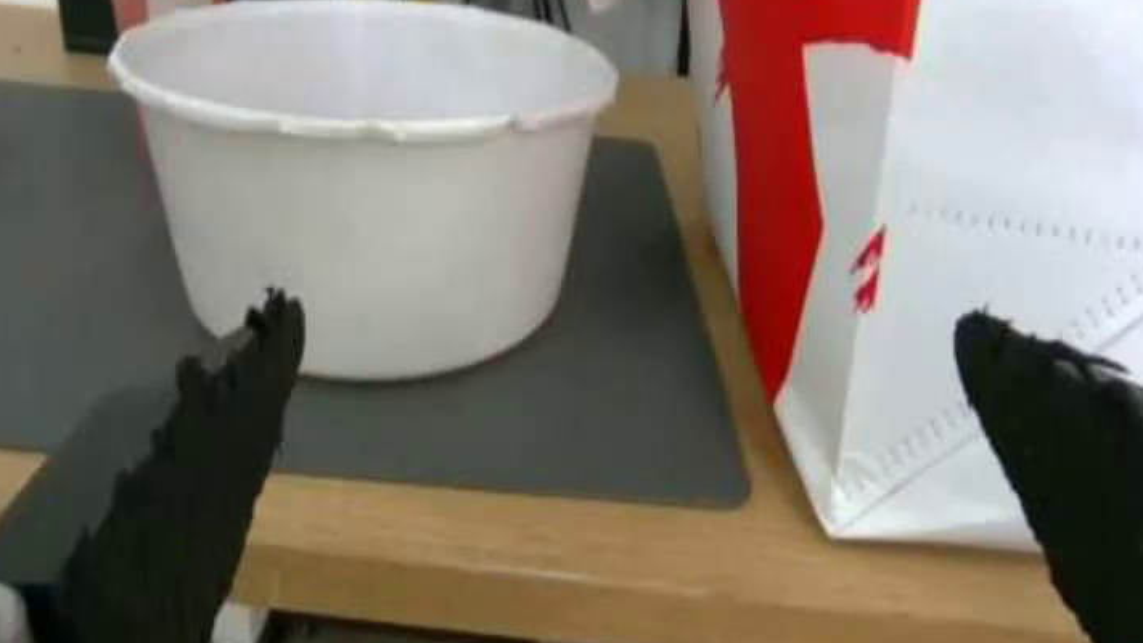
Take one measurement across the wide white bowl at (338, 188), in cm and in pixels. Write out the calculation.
Physical size ≈ 17.8 cm
Edge pixels: (159, 188), (579, 188)
Size in pixels = 579 − 159 = 420 px
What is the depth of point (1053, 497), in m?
0.101
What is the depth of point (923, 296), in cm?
26.0
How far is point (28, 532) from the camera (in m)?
0.073
